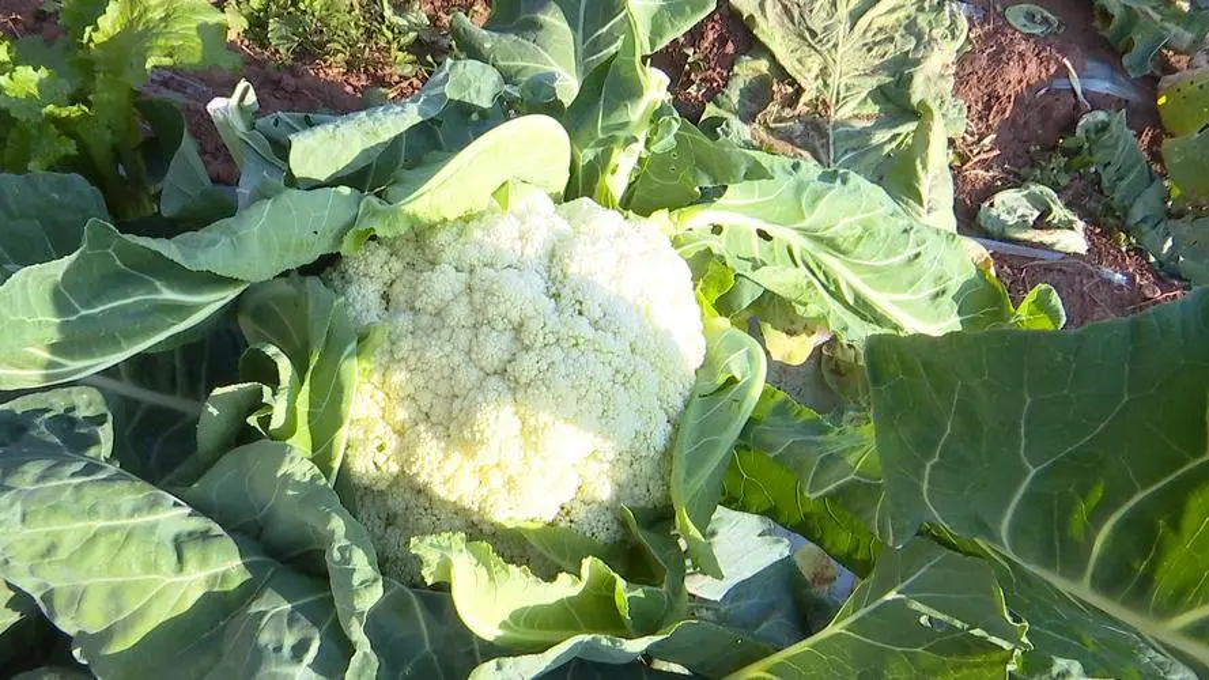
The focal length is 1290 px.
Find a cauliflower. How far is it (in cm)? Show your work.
Location: (518, 374)
Endpoints: (358, 505), (671, 246)
Span in the image = √((671 - 358)² + (505 - 246)²) = 406 px
Physical span ≈ 18.0 cm
Distance = focal length · physical span / span in the image = 1290 · 18.0 / 406 = 57.2 cm
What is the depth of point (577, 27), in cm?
69.2
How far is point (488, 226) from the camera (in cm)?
59.1
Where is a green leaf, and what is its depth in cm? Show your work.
Location: (843, 255)
Endpoints: (672, 214), (1007, 309)
Span in the image = √((1007 - 672)² + (309 - 214)²) = 348 px
Physical span ≈ 18.9 cm
Distance = focal length · physical span / span in the image = 1290 · 18.9 / 348 = 70.1 cm
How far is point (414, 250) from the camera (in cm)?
59.3
